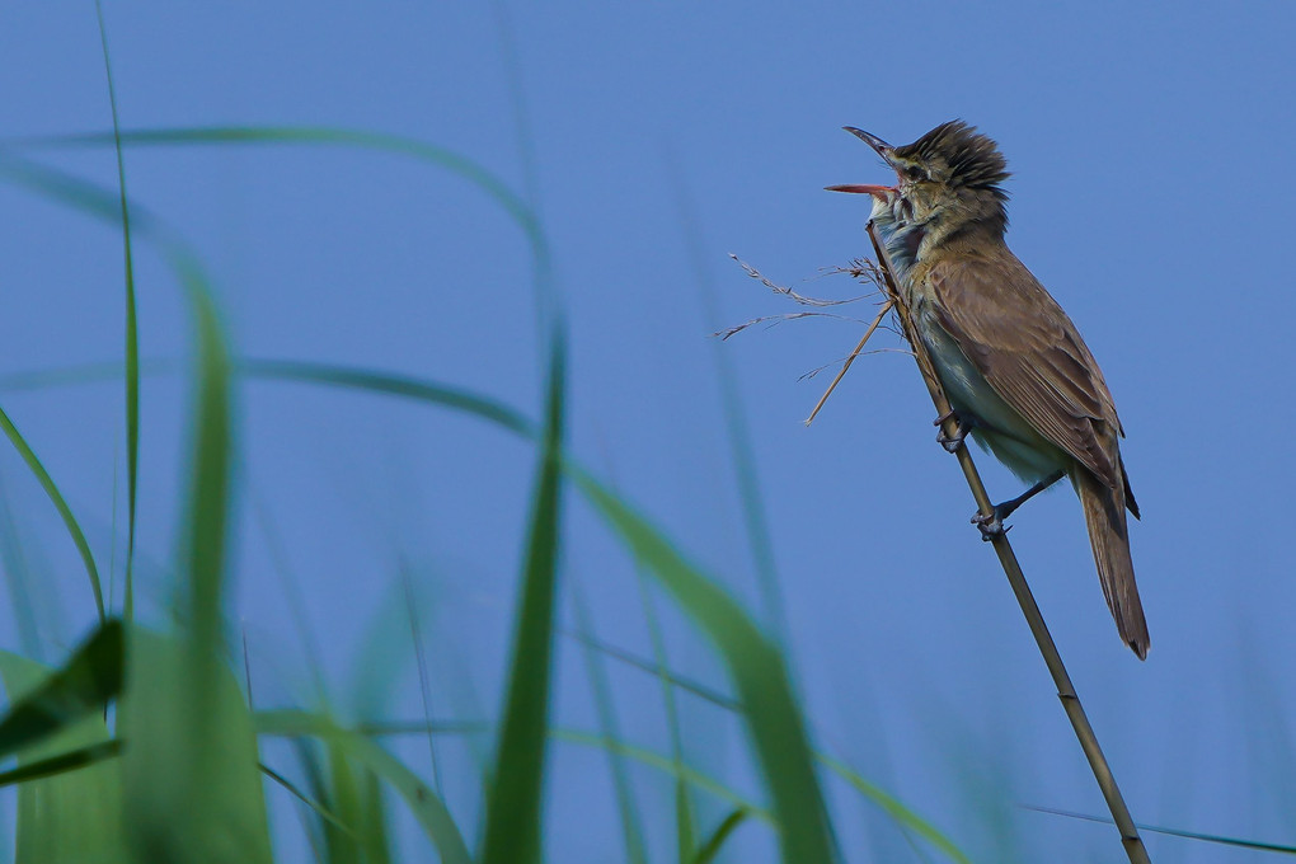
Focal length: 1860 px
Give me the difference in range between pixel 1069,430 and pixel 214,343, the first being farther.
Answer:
About 30.9cm.
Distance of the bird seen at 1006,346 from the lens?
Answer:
About 65.1cm.
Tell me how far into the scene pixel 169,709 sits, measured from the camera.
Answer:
About 30.6cm.
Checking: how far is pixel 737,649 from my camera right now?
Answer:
About 30.8cm.
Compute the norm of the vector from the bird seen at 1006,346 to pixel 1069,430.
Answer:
About 4.1cm.
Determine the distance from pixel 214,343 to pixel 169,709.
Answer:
About 6.2cm.
